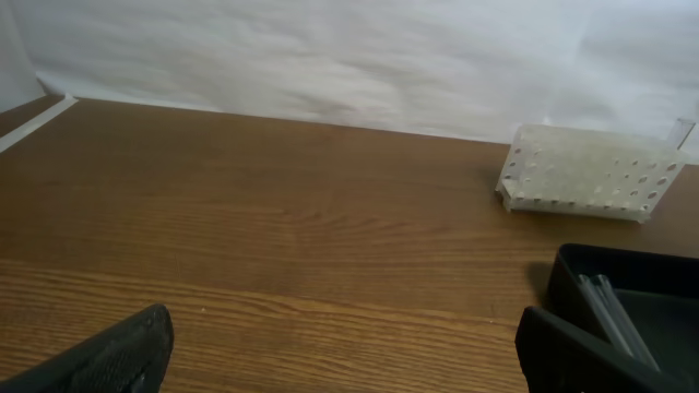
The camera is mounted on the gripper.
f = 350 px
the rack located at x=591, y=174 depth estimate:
42.7 centimetres
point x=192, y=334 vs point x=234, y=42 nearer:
Point x=192, y=334
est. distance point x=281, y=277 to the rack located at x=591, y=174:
38.7 centimetres
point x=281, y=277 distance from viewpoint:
31.9 centimetres
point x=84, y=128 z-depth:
52.5 centimetres
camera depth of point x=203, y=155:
49.1 centimetres
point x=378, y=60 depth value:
55.3 centimetres
